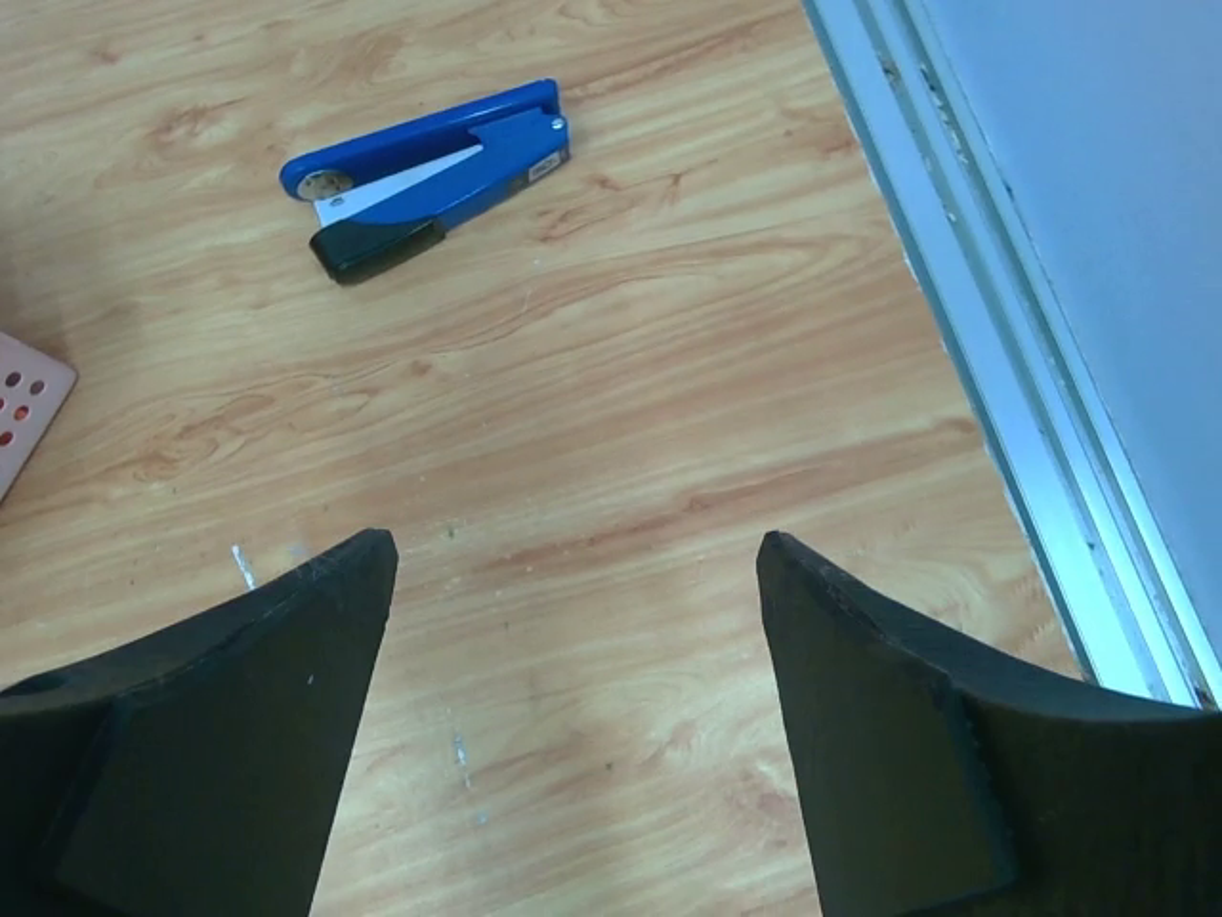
measured depth of the stapler ... 38.5 cm
breadth of the stapler ... 5.6 cm
object length the stapler ... 13.6 cm
